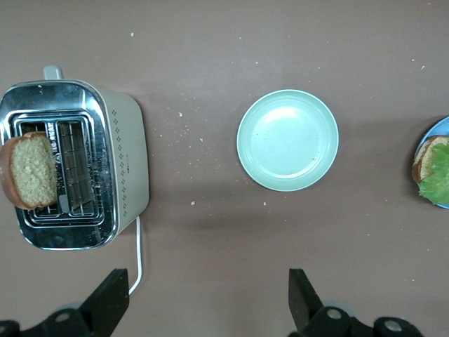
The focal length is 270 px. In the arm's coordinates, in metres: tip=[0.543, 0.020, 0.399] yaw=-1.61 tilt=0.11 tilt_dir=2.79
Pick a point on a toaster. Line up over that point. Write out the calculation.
Toaster: at (92, 124)
Going straight down, the gripper lands at: (228, 164)
Offset right in the image ≈ -0.180 m
Offset up in the image ≈ 0.089 m
Image right, in the arm's axes = (cos(yaw), sin(yaw)) = (cos(-1.61), sin(-1.61)) = (-0.039, -0.999)
Image up, in the arm's axes = (-sin(yaw), cos(yaw)) = (0.999, -0.039)
Move = offset right * image right + offset up * image up = -0.180 * (-0.039, -0.999) + 0.089 * (0.999, -0.039) = (0.096, 0.176) m
New position = tip + move = (0.543, 0.020) + (0.096, 0.176) = (0.639, 0.196) m
Distance to move = sqrt(0.096^2 + 0.176^2) = 0.200 m
Lined up to begin with (within 0.02 m)? 0.200 >= 0.02, so no
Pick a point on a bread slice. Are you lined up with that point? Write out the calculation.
Bread slice: at (27, 164)
Going straight down, the gripper lands at: (228, 164)
Offset right in the image ≈ -0.265 m
Offset up in the image ≈ 0.038 m
Image right, in the arm's axes = (cos(yaw), sin(yaw)) = (cos(-1.61), sin(-1.61)) = (-0.039, -0.999)
Image up, in the arm's axes = (-sin(yaw), cos(yaw)) = (0.999, -0.039)
Move = offset right * image right + offset up * image up = -0.265 * (-0.039, -0.999) + 0.038 * (0.999, -0.039) = (0.048, 0.263) m
New position = tip + move = (0.543, 0.020) + (0.048, 0.263) = (0.591, 0.283) m
Distance to move = sqrt(0.048^2 + 0.263^2) = 0.267 m
Lined up (within 0.02 m)? 0.267 >= 0.02, so no
